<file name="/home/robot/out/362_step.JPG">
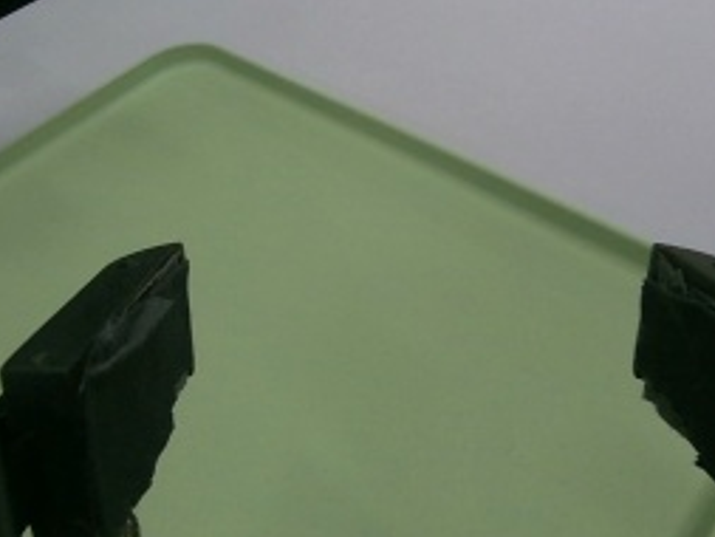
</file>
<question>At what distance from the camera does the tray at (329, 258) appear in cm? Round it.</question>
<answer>about 28 centimeters</answer>
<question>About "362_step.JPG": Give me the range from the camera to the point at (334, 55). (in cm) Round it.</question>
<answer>about 38 centimeters</answer>
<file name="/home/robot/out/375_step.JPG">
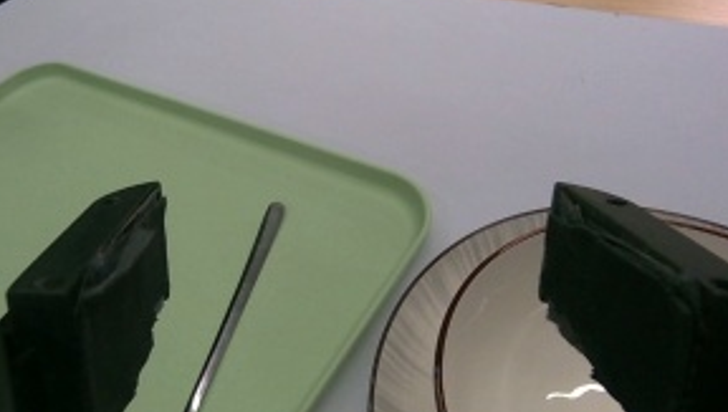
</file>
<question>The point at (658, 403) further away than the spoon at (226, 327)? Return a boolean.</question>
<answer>false</answer>
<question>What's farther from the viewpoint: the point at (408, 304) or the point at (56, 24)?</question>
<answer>the point at (56, 24)</answer>
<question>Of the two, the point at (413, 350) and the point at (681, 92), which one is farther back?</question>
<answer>the point at (681, 92)</answer>
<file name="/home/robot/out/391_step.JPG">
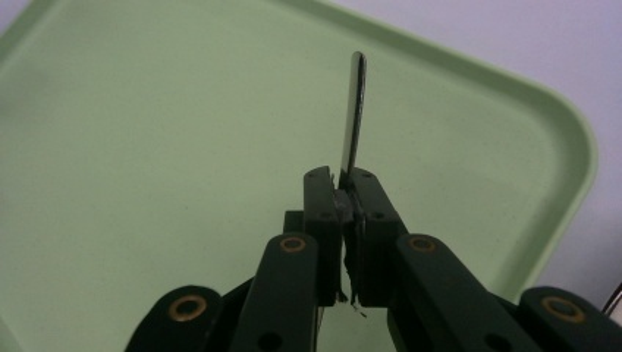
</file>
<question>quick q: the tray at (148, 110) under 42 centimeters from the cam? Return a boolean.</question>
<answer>true</answer>
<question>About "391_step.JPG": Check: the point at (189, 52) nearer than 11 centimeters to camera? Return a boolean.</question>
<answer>false</answer>
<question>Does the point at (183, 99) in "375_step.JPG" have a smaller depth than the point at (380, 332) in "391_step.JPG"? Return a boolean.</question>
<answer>false</answer>
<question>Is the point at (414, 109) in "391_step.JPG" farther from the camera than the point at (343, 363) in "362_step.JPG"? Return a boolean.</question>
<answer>false</answer>
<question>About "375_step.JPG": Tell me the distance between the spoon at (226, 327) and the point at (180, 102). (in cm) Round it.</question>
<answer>about 18 centimeters</answer>
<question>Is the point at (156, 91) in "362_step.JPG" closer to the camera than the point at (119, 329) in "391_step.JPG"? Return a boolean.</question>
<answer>false</answer>
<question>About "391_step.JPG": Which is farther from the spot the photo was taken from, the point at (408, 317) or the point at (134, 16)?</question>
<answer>the point at (134, 16)</answer>
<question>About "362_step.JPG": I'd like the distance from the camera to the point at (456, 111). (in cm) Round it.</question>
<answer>about 33 centimeters</answer>
